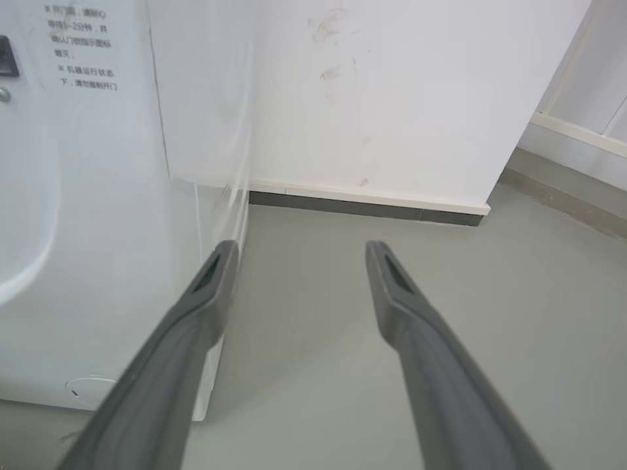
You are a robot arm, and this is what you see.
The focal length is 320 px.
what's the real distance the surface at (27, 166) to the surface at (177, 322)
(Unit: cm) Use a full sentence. The distance from the surface at (27, 166) to the surface at (177, 322) is 22.9 cm.
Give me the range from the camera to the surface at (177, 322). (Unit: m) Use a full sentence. The camera is separated from the surface at (177, 322) by 0.078 m.
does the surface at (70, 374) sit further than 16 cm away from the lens Yes
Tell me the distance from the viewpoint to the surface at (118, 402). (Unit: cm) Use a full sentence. Looking through the camera, the surface at (118, 402) is about 5.9 cm away.
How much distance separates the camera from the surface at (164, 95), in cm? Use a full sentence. The surface at (164, 95) has a depth from the camera of 18.4 cm.
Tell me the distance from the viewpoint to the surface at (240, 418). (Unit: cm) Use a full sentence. The depth of the surface at (240, 418) is 48.7 cm.
